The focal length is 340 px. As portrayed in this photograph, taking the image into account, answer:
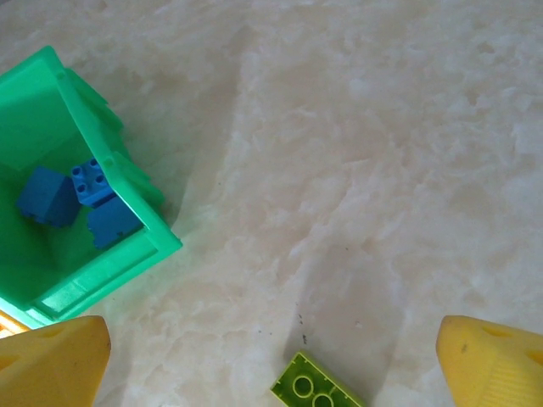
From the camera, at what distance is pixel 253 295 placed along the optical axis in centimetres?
25.7

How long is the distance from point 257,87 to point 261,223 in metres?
0.128

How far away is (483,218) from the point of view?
0.244 metres

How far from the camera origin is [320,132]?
0.284 meters

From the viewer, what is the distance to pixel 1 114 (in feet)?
0.874

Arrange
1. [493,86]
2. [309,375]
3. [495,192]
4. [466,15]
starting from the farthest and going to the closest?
[466,15]
[493,86]
[495,192]
[309,375]

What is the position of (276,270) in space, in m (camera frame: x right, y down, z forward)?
(0.003, 0.049, 0.259)

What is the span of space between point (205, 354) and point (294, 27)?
11.79 inches

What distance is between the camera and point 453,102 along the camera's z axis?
0.272m

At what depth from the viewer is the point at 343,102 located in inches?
11.34

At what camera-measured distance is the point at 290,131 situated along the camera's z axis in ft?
0.947

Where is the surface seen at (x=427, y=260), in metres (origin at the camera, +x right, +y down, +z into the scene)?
(0.113, 0.039, 0.242)

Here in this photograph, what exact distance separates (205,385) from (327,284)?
11.7cm

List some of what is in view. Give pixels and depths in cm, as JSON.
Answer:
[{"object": "loose green brick", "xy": [316, 392], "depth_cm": 21.5}, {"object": "table", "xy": [381, 127], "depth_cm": 27.6}]

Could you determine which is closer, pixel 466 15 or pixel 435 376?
pixel 435 376

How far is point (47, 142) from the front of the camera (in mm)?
312

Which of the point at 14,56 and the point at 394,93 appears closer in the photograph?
the point at 394,93

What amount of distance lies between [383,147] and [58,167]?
11.71 inches
